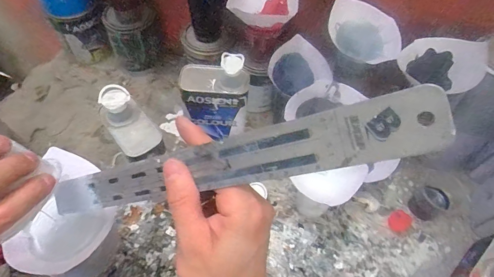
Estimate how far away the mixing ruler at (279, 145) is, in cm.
23.6
